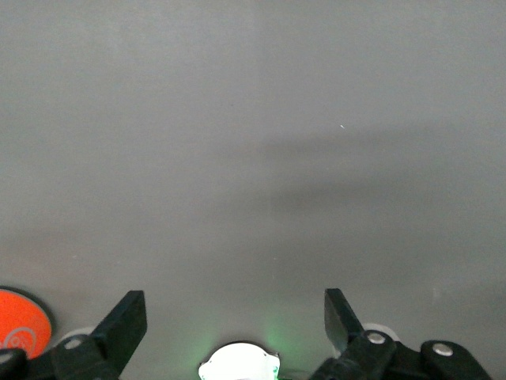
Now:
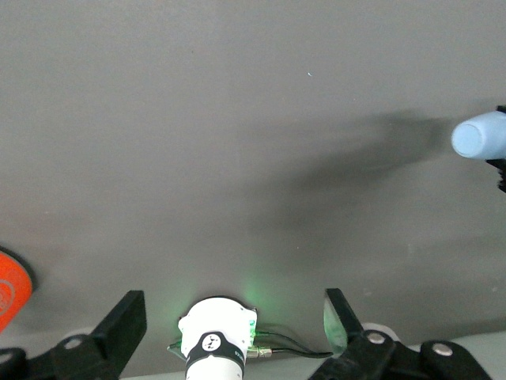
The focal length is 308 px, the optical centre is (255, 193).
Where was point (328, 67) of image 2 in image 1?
[359, 119]
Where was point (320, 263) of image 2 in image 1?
hidden
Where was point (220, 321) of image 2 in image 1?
[242, 368]
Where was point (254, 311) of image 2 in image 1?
[276, 356]
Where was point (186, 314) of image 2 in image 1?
[207, 360]
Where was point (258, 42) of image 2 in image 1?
[293, 96]
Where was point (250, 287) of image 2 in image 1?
[273, 331]
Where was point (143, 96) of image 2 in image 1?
[179, 145]
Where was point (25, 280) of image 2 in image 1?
[46, 325]
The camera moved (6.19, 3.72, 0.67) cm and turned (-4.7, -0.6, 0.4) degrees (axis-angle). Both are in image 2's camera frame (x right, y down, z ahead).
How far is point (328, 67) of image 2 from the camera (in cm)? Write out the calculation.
Match in image 1: (359, 119)
Lens distortion: small
Corrected for the turn = (359, 119) rotated by (4.7, 0.6, -0.4) degrees = (365, 91)
Disparity in x = 365 - 328 = 37 px
Pixels from centre = 365 - 255 = 110 px
Depth = (focal length * move right - pixels from centre * move ahead) / disparity = (308 * 6.19 - 110 * 0.67) / 37 = (1906.52 - 73.7) / 37 = 1832.82 / 37 = 49.5 cm
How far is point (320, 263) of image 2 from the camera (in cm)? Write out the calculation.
Match in image 1: hidden, so can't triangulate
Depth ≈ 68.3 cm
